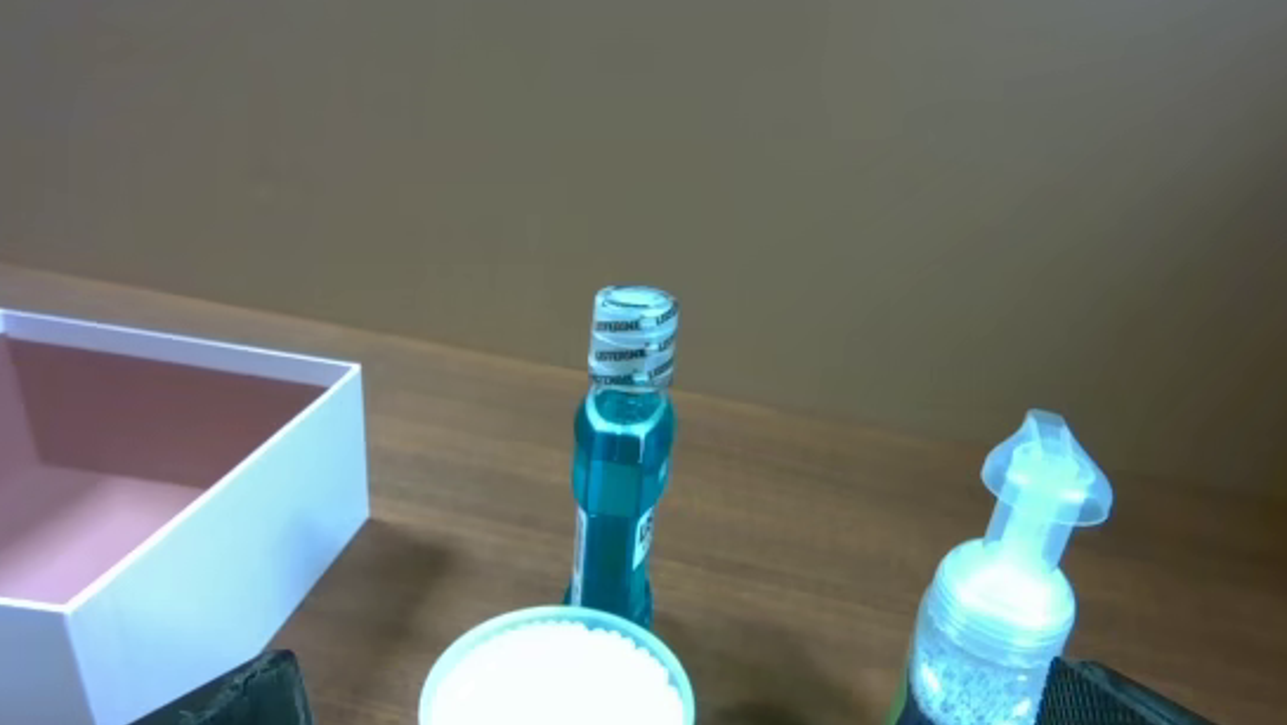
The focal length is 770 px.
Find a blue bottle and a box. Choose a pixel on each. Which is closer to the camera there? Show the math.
Blue bottle: at (624, 414), depth ~ 27.5 cm
Box: at (142, 416), depth ~ 40.0 cm
Compare the depths: 27.5 < 40.0
Closer: blue bottle
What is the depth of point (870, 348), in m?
0.608
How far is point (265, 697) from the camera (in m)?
0.084
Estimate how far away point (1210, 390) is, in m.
0.584
